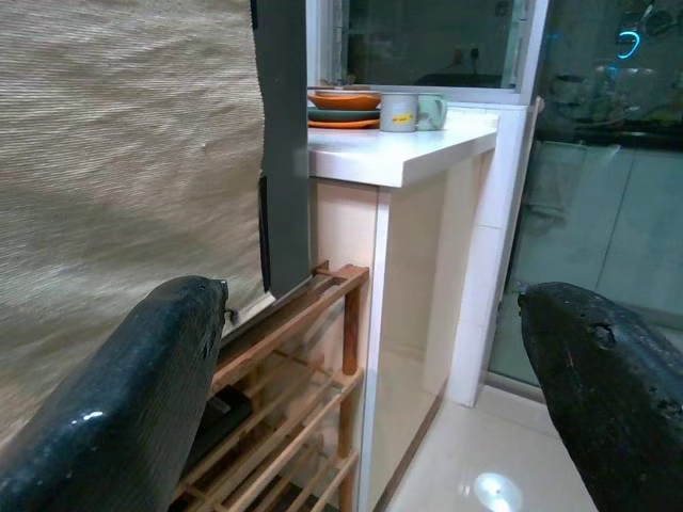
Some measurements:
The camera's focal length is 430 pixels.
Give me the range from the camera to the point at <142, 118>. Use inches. About 11.5 inches.
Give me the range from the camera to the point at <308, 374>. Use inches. About 26.3 inches.
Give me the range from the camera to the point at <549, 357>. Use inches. About 3.4 inches.
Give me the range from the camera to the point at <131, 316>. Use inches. About 2.9 inches.
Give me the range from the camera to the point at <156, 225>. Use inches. About 12.7 inches.
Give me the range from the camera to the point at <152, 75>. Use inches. About 11.5 inches.
